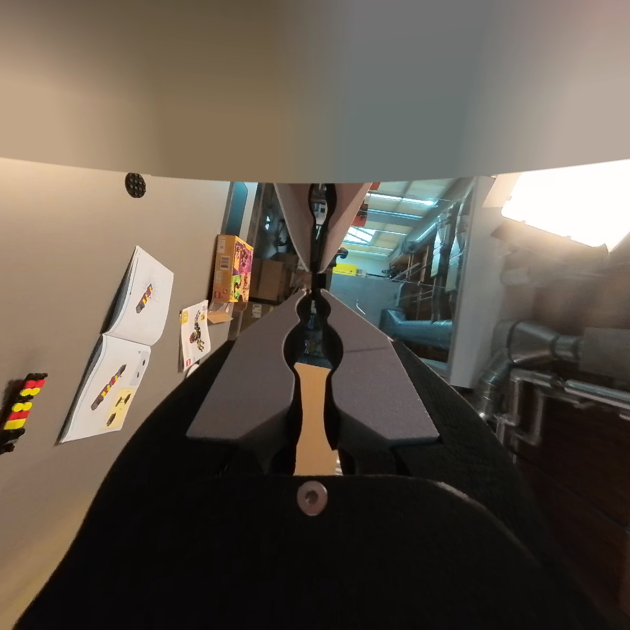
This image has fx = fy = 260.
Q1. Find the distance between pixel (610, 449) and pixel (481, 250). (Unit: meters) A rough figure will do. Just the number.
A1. 2.03

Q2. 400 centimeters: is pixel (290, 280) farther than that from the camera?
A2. No

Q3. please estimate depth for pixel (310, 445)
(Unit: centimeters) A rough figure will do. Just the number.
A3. 64

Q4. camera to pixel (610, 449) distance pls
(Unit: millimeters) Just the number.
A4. 2147

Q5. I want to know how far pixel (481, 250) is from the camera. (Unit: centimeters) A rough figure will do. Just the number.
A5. 292

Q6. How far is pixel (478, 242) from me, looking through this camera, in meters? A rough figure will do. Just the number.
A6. 2.93

